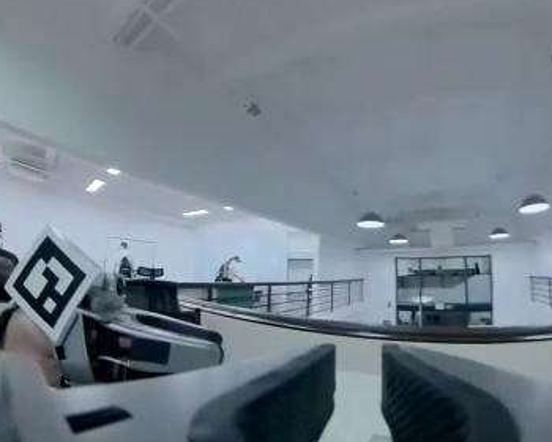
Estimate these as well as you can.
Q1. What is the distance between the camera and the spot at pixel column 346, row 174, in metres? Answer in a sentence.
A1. The scene depth at the spot at pixel column 346, row 174 is 4.39 m.

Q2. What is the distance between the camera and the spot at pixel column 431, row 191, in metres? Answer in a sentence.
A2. The scene depth at the spot at pixel column 431, row 191 is 4.16 m.

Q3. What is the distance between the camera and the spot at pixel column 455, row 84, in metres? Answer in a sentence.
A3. The scene depth at the spot at pixel column 455, row 84 is 2.04 m.

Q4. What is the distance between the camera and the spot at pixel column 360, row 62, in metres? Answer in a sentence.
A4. The scene depth at the spot at pixel column 360, row 62 is 2.28 m.

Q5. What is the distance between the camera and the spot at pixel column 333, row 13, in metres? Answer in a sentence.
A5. The scene depth at the spot at pixel column 333, row 13 is 1.86 m.

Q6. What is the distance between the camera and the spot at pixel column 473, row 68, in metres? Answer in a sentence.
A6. The scene depth at the spot at pixel column 473, row 68 is 1.76 m.

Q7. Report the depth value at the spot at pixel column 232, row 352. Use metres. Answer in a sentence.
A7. From the lens, the spot at pixel column 232, row 352 is about 1.10 m away.

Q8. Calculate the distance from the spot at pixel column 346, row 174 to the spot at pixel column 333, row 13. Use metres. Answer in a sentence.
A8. The direct distance between the spot at pixel column 346, row 174 and the spot at pixel column 333, row 13 works out to 2.91 m.

